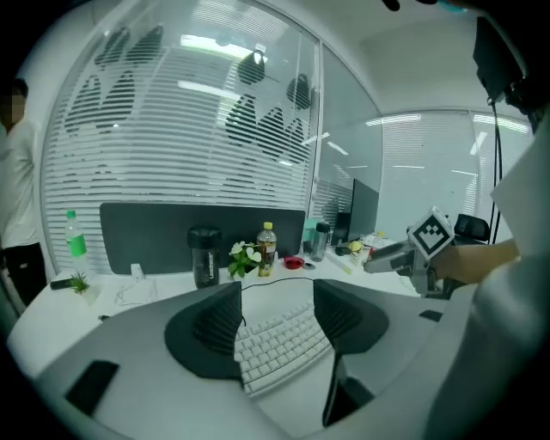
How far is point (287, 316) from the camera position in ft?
0.866

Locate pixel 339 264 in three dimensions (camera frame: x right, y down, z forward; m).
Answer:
(0.320, 0.222, 0.588)

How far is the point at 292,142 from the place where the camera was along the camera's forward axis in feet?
1.958

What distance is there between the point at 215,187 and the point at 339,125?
89.5 cm

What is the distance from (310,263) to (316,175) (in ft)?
1.492

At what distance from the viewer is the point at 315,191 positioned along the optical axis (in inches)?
26.30

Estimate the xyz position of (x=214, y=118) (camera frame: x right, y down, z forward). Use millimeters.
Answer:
(-233, -387, 392)

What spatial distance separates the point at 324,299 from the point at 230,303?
0.061 m

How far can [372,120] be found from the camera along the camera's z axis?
40.09 inches

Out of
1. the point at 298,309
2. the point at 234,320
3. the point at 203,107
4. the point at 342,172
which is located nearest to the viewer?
the point at 234,320

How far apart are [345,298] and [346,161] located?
103.8cm

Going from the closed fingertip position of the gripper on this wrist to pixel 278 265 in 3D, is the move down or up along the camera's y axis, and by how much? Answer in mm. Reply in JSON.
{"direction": "down", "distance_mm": 151}

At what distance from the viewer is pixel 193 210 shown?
1.189 ft

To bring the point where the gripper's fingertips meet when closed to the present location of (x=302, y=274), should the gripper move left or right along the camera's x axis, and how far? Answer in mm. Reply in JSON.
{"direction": "right", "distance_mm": 106}

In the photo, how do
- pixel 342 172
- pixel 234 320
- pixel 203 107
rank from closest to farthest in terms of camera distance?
pixel 234 320, pixel 203 107, pixel 342 172

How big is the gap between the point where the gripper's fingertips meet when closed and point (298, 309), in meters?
0.251

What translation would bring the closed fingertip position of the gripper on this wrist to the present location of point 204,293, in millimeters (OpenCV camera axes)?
(-48, -11, -47)

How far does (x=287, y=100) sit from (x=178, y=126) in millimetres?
537

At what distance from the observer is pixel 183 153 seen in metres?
0.363

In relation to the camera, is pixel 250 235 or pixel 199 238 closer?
pixel 199 238

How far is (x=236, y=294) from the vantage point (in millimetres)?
82

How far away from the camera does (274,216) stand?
53.1 cm

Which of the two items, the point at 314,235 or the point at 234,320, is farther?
the point at 314,235

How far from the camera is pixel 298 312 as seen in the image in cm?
27.9

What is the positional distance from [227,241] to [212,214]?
0.368 feet

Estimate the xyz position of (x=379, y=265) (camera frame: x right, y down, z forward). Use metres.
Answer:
(0.214, 0.096, 0.217)

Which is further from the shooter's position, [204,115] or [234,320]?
[204,115]
